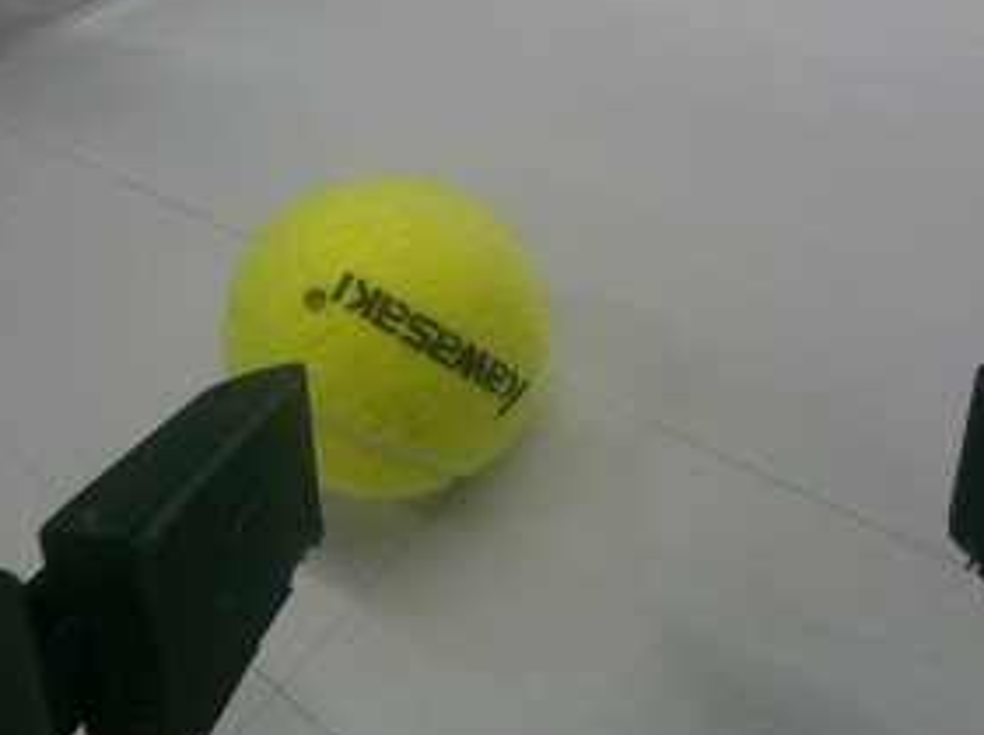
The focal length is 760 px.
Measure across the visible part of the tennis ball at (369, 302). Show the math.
Physical span ~ 6.3 cm
Opposite edges: (292, 207), (496, 457)
Span in the image = sqrt((496 - 292)**2 + (457 - 207)**2) = 323 px
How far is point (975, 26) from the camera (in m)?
0.287
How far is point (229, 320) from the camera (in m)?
0.145
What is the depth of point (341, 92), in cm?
31.2
